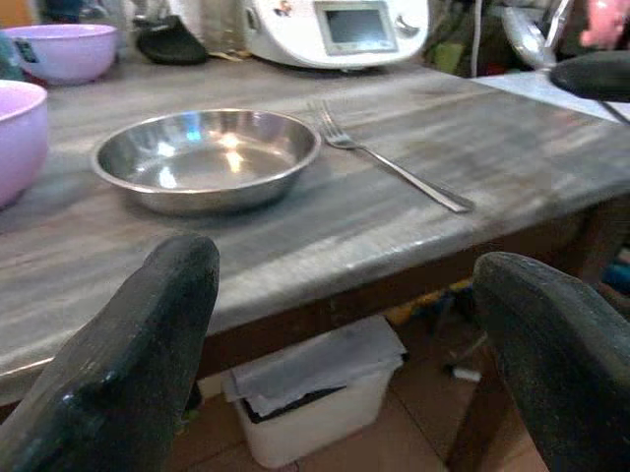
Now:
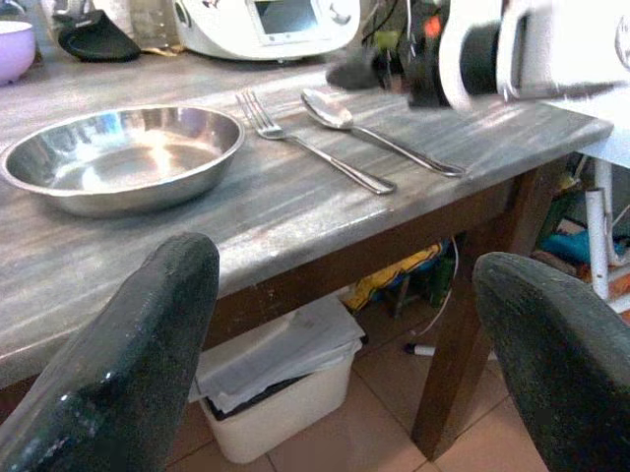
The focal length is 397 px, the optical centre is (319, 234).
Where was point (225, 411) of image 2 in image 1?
[261, 414]
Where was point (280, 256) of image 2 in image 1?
[355, 268]
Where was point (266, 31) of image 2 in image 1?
[333, 40]
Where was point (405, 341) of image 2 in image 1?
[444, 361]
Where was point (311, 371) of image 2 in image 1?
[349, 383]
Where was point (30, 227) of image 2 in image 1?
[113, 220]
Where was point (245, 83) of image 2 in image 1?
[311, 90]
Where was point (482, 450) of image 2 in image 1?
out of view
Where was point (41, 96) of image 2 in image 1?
[119, 95]
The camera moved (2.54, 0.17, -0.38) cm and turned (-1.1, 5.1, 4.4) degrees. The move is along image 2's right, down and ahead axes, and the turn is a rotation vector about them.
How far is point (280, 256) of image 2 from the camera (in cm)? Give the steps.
In image 1: (355, 268)
Lens distortion: small
Without the rotation = (355, 268) rotated by (1.1, -5.1, -4.4) degrees = (322, 259)
Disparity in x = 322 - 280 = 42 px
Pixels from centre = 322 - 319 = 3 px
Depth = (focal length * move right - pixels from centre * move ahead) / disparity = (397 * 2.54 - 3 * (-0.38)) / 42 = (1008.38 - (-1.14)) / 42 = 1009.52 / 42 = 24.0 cm
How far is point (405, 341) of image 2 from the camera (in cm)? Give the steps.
In image 1: (444, 361)
Lens distortion: small
Without the rotation = (444, 361) rotated by (1.1, -5.1, -4.4) degrees = (414, 341)
Disparity in x = 414 - 405 = 9 px, too small to triangulate
Depth ≈ 106.1 cm
